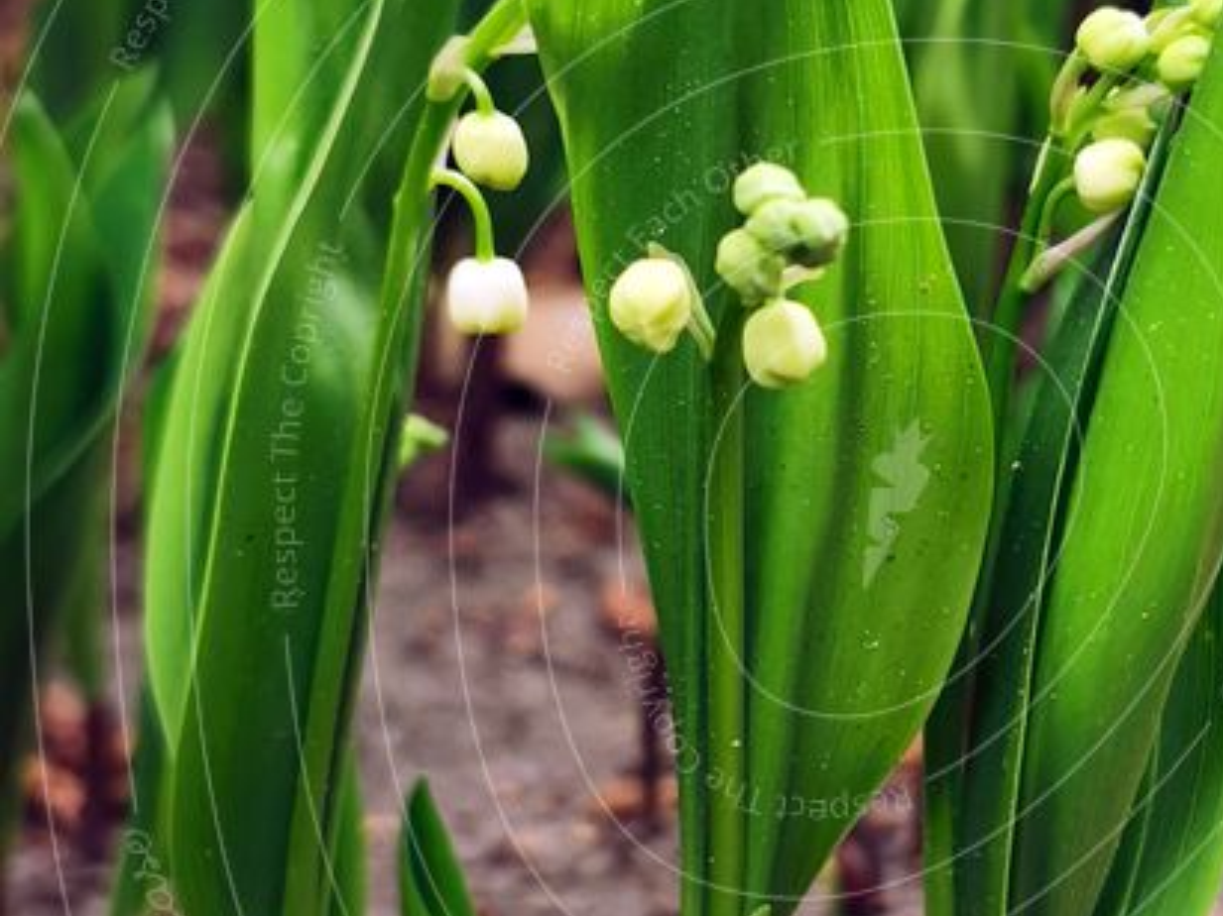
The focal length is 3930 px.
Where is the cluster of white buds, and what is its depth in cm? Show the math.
Pixel: (471, 176)
Edge pixels: (462, 37), (492, 337)
Apparent size = √((492 − 462)² + (337 − 37)²) = 301 px
Physical size ≈ 3.0 cm
Distance = focal length × physical size / apparent size = 3930 × 3.0 / 301 = 39.2 cm
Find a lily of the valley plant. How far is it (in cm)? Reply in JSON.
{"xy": [760, 394], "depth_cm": 40.2}
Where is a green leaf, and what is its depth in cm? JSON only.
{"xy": [1117, 569], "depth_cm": 40.4}
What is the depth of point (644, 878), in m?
0.603
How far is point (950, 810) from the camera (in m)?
0.421
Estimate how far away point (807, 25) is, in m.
0.384
